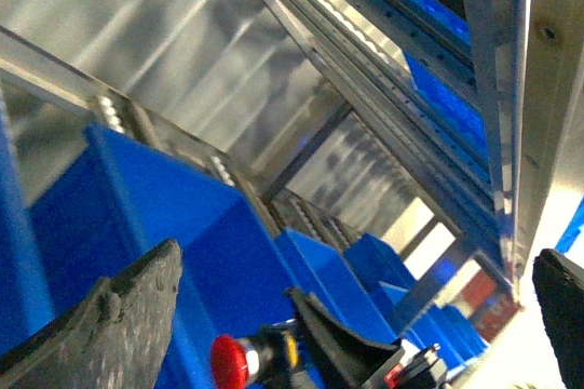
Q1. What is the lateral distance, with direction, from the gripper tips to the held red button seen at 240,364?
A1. 5.9 cm left

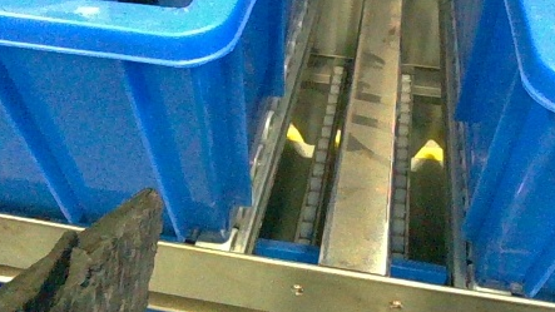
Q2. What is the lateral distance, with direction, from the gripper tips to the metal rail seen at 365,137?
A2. 2.2 cm right

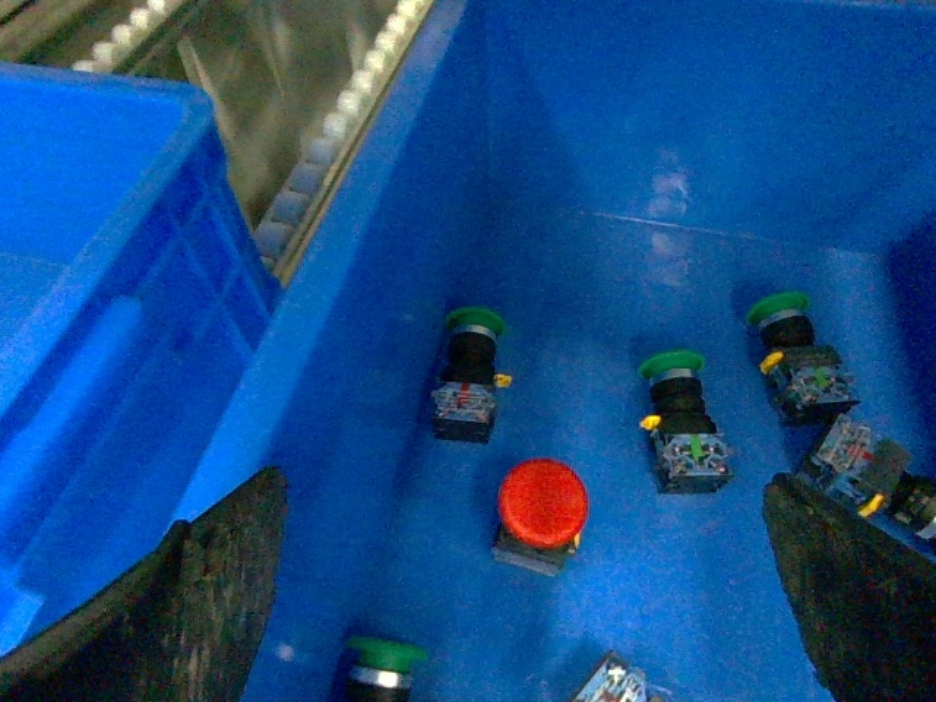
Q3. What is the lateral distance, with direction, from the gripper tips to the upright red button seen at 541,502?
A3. 2.4 cm right

